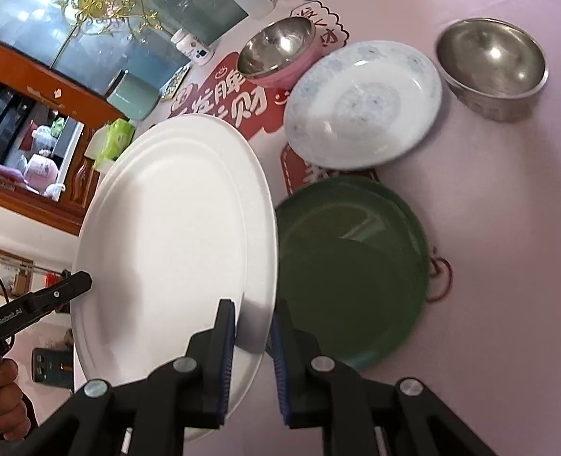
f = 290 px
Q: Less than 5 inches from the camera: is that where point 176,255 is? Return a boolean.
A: false
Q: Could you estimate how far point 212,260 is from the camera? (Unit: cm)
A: 15.0 centimetres
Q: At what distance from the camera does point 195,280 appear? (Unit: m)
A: 0.156 metres
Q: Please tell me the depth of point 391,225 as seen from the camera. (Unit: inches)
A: 9.0 inches
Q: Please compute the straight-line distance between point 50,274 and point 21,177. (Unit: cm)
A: 57.0 centimetres
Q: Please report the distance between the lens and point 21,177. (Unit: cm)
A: 103.2 centimetres
